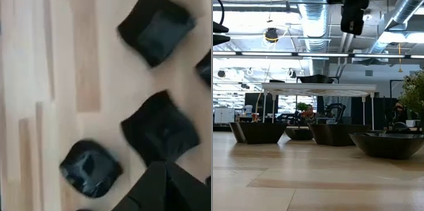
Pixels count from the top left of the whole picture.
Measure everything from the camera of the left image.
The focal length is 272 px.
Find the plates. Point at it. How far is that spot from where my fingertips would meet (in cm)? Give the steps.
Where the fingertips would meet: pixel (165, 173), depth ≈ 10.9 cm
Plates: pixel (159, 129), depth ≈ 35.9 cm
Ahead = object depth − fingertip depth = 35.9 − 10.9 = 25.0 cm
Right of the fingertips ≈ 1.7 cm
Down from the fingertips ≈ -1.5 cm
Total distance = √(ahead² + right² + down²) = √(25.0² + 1.7² + (-1.5)²) = 25.1 cm
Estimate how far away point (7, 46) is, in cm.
51.1
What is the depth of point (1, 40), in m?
0.517
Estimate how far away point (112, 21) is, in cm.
42.7
